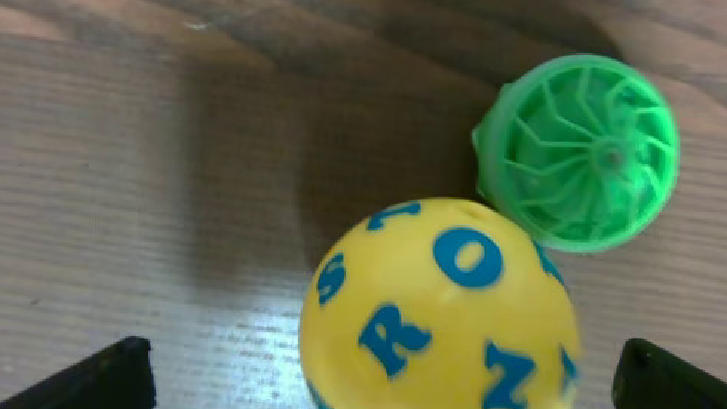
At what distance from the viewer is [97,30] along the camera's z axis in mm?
141

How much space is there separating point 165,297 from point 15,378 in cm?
5.3

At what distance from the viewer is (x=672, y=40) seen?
143 millimetres

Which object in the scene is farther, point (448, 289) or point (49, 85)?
point (49, 85)

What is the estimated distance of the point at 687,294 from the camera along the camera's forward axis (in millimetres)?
152

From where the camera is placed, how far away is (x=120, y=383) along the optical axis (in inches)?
3.42

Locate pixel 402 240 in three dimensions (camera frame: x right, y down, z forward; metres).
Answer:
(0.008, 0.007, 0.098)

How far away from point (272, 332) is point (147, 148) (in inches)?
2.65

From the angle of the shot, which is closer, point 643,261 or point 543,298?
point 543,298

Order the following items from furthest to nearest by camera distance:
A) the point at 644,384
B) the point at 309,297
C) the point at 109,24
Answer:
the point at 109,24 > the point at 309,297 > the point at 644,384

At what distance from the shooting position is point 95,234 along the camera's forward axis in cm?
14.7

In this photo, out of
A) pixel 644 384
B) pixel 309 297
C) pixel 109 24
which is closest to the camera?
pixel 644 384

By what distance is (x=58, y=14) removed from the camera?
140 millimetres

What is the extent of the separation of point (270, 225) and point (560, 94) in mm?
89

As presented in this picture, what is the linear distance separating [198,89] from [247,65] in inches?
0.63

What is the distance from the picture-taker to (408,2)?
141 mm

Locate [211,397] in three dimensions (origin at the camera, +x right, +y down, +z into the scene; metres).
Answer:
(-0.048, 0.061, 0.153)

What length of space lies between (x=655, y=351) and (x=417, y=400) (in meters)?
0.044

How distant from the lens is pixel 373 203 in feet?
0.483

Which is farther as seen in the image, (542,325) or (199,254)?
(199,254)

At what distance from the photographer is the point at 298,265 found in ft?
0.489

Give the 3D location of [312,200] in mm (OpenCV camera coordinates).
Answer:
(-15, -1, 147)

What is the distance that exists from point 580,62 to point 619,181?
31mm
